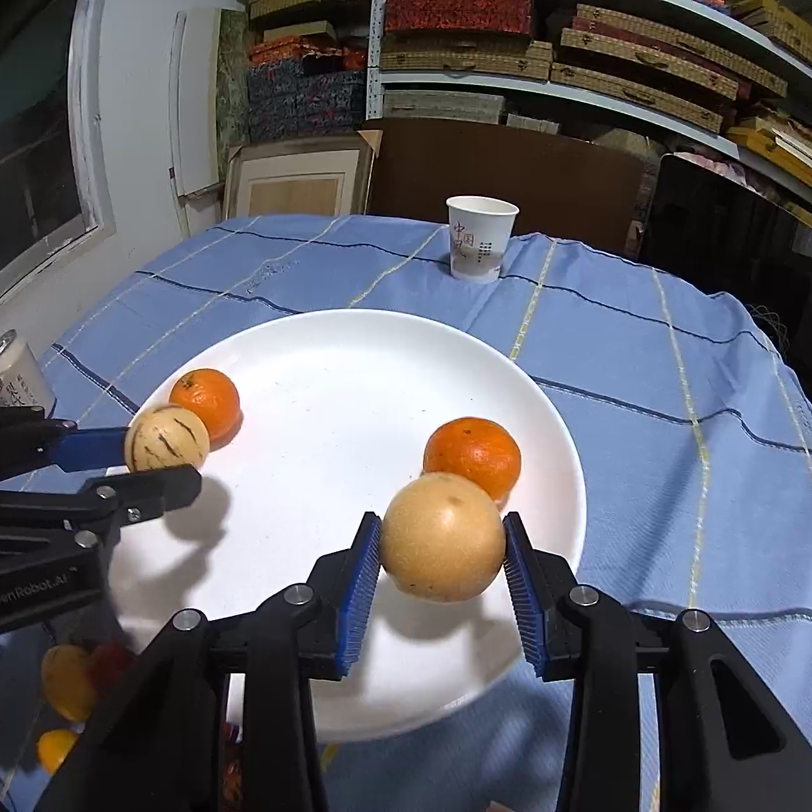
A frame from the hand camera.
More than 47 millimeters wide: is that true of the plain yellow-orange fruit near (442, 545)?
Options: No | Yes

No

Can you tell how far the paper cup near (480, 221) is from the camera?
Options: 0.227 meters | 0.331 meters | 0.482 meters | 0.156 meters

0.331 meters

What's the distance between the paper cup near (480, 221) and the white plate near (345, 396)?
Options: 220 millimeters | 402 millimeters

220 millimeters

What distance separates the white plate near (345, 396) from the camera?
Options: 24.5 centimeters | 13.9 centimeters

24.5 centimeters

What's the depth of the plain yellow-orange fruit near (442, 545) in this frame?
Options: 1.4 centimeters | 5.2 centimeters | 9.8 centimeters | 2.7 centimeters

9.8 centimeters

